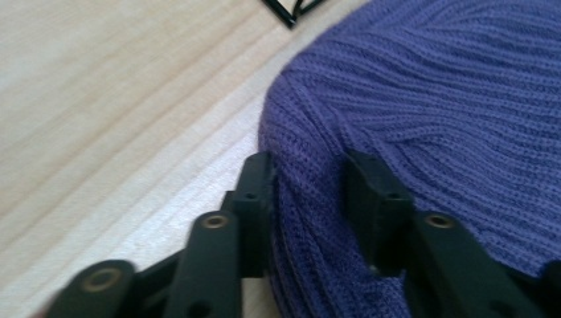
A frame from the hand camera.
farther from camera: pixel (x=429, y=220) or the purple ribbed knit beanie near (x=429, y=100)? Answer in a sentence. Of pixel (x=429, y=220) and the purple ribbed knit beanie near (x=429, y=100), the more remote from the camera is the purple ribbed knit beanie near (x=429, y=100).
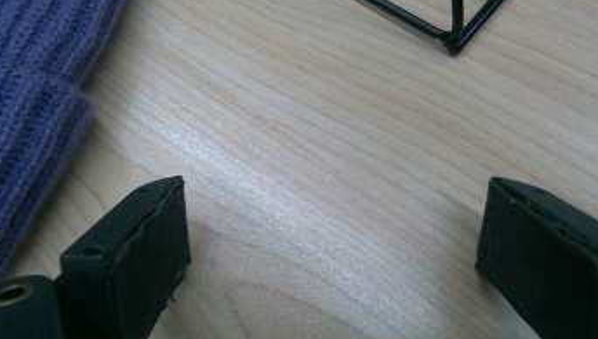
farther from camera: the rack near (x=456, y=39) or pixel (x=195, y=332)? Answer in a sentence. Of the rack near (x=456, y=39) and pixel (x=195, y=332), the more remote from the camera is the rack near (x=456, y=39).
